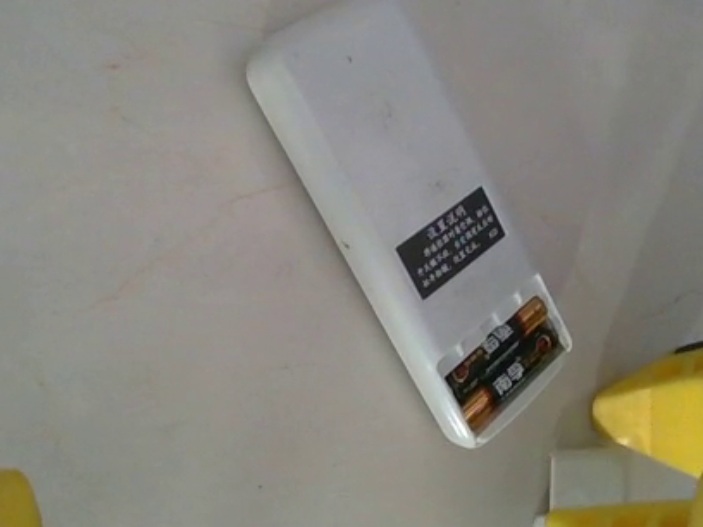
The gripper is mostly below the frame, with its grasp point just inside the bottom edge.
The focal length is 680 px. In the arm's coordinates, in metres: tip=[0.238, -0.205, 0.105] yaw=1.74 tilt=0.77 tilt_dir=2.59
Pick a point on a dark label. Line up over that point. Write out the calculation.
Dark label: pixel (460, 235)
Going straight down, the gripper lands at: (171, 423)
Offset right in the picture ≈ 0.078 m
Offset up in the picture ≈ 0.049 m
Picture right, in the arm's axes = (cos(yaw), sin(yaw)) = (cos(1.74), sin(1.74)) = (-0.168, 0.986)
Picture up, in the arm's axes = (-sin(yaw), cos(yaw)) = (-0.986, -0.168)
Move = offset right × picture right + offset up × picture up = 0.078 × (-0.168, 0.986) + 0.049 × (-0.986, -0.168) = (-0.061, 0.069) m
Goal = tip + move = (0.238, -0.205) + (-0.061, 0.069) = (0.177, -0.136) m
Length of the move = √((-0.061)² + 0.069²) = 0.092 m
Lined up to begin with (within 0.02 m)? 0.092 ≥ 0.02, so no
